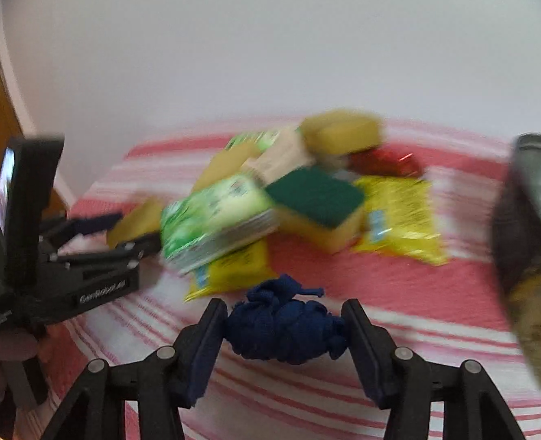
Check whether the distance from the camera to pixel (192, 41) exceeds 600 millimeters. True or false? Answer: False.
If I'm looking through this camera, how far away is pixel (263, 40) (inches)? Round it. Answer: 13 inches.
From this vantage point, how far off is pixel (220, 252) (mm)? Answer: 189 millimeters.
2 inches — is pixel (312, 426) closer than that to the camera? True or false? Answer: False.
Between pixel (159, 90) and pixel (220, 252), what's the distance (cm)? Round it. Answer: 46 centimeters.
